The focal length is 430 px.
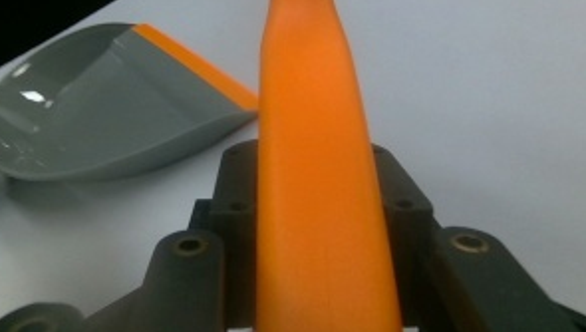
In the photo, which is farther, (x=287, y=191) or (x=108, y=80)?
(x=108, y=80)

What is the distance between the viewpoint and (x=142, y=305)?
59mm

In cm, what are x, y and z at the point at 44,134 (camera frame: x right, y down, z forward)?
(-17.1, -2.2, 28.4)

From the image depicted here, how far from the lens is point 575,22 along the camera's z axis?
25.6 cm

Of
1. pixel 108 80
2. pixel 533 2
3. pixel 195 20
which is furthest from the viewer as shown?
pixel 195 20

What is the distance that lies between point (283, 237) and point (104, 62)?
309 millimetres

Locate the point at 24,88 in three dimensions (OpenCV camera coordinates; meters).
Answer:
(-0.194, -0.056, 0.295)

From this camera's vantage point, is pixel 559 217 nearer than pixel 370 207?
No

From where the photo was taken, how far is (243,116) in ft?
0.812

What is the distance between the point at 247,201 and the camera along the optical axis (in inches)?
3.30

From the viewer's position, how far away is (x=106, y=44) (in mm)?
339

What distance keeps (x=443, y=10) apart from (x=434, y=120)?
0.334 ft

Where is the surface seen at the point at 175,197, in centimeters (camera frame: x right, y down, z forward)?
(-6.4, 1.7, 23.1)

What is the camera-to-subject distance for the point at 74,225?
233 mm

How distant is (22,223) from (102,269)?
0.072 m

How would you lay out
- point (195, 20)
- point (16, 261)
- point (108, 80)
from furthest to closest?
point (195, 20), point (108, 80), point (16, 261)

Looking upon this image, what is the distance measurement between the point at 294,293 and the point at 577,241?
155 millimetres

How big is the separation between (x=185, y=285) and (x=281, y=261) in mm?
17

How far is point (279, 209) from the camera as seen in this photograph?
78 millimetres

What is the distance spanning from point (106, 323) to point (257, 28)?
0.942 ft

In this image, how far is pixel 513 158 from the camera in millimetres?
206

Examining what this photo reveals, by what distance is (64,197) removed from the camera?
0.248 meters

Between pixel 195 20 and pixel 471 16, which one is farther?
pixel 195 20
